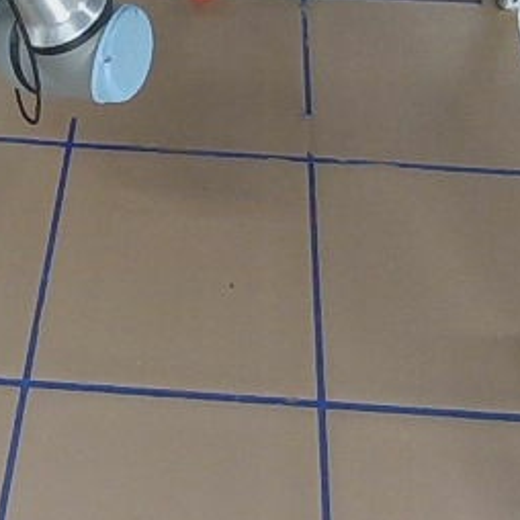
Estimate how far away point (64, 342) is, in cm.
105.7
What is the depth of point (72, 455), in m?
0.97
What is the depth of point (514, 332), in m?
1.06
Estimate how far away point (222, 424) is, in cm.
99.1
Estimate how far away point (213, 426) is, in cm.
98.9
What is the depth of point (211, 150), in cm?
124.8
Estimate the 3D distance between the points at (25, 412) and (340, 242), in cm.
51.9
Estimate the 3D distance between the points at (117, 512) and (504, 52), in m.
1.03
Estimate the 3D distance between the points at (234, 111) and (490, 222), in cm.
44.4
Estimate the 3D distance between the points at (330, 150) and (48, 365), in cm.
57.1
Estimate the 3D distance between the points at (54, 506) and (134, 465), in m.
0.11
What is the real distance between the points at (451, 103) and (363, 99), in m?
0.15
